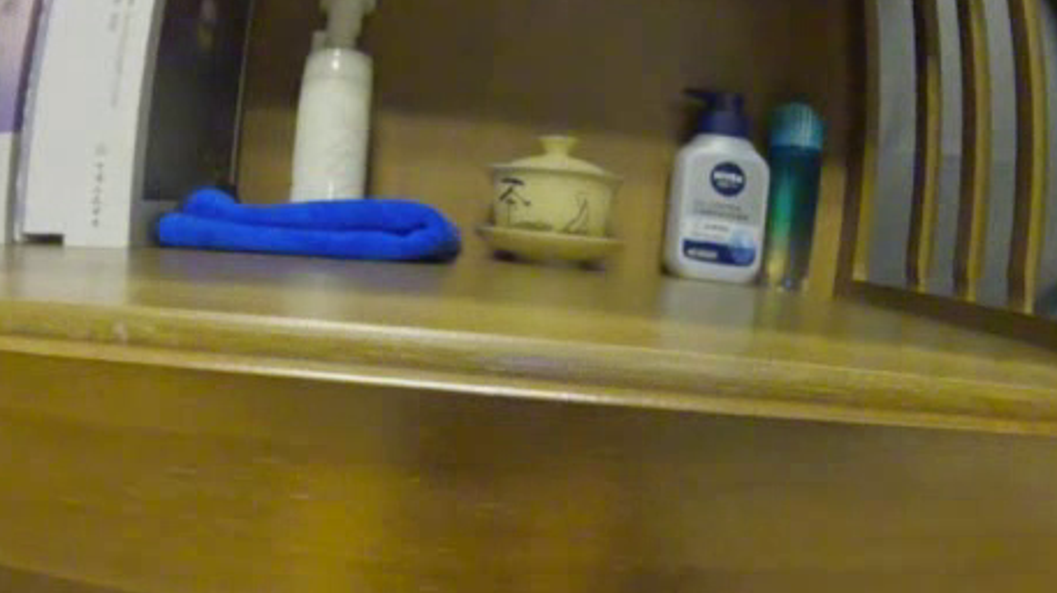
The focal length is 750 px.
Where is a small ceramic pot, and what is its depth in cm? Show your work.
Pixel: (548, 188)
Edges: (491, 176), (613, 190)
Apparent size = √((613 - 491)² + (190 - 176)²) = 123 px
Real size ≈ 6.7 cm
Depth = focal length · real size / apparent size = 750 · 6.7 / 123 = 40.9 cm
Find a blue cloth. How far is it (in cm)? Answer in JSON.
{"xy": [374, 228], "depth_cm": 33.4}
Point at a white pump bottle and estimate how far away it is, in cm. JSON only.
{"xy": [341, 77], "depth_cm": 40.7}
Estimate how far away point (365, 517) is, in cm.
13.4
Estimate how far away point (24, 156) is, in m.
0.314
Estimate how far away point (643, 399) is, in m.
0.128
